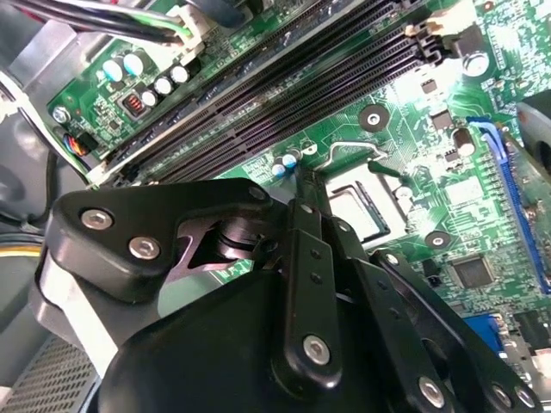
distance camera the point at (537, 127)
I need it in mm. 96 mm
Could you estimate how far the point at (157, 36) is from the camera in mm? 101 mm
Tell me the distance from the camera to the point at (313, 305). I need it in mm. 75 mm
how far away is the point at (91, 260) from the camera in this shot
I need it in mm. 70 mm
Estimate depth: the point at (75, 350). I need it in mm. 176 mm
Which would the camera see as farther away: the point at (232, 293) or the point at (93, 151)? The point at (93, 151)
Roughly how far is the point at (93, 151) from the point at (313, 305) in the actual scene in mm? 144 mm
